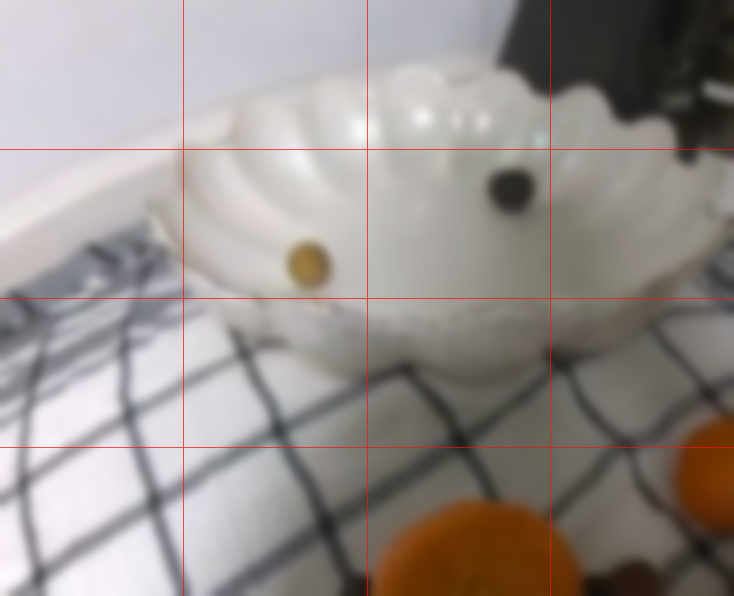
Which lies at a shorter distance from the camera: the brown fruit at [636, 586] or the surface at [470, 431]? The closer one is the brown fruit at [636, 586].
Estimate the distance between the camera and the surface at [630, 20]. Depth: 316 mm.
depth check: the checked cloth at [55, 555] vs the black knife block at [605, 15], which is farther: My answer is the black knife block.
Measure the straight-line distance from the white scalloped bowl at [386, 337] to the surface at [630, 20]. Best guess: 276 mm.
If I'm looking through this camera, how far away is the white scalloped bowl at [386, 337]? 193 mm or so.
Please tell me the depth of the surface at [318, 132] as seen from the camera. I'd estimate 379 mm.
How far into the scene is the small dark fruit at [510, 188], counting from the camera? Roughly 337 mm from the viewpoint.
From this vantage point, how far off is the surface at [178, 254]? Around 238 mm.
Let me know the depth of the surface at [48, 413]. The depth is 265 mm.
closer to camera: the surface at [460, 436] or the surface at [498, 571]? The surface at [498, 571].
